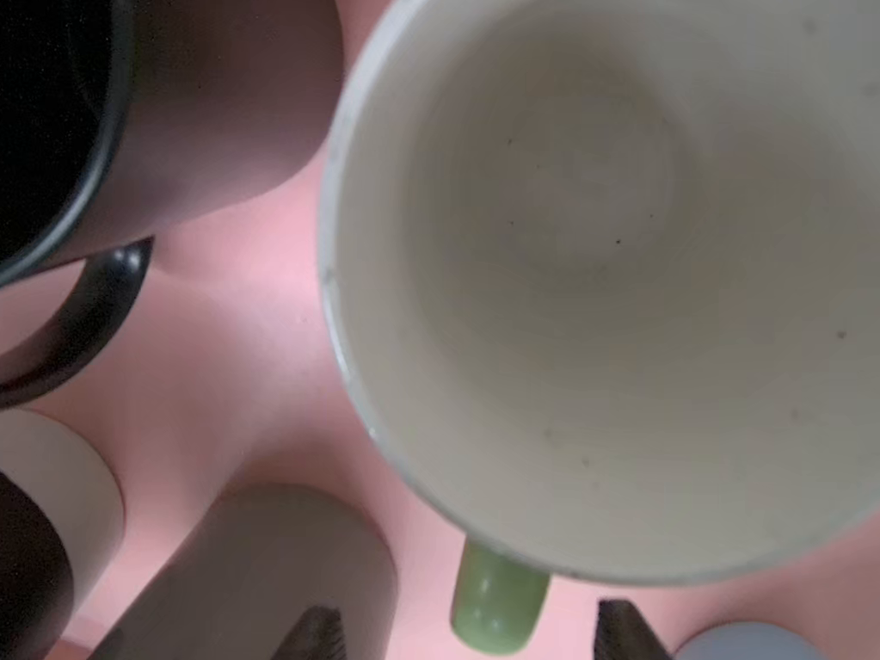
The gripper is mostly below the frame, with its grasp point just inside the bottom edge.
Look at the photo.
In the gripper's forward direction, the gap from the tips to the pink rectangular tray near (x=210, y=397) measures 96 mm.
With respect to the fingers, the pink rectangular tray near (x=210, y=397) is located on the left.
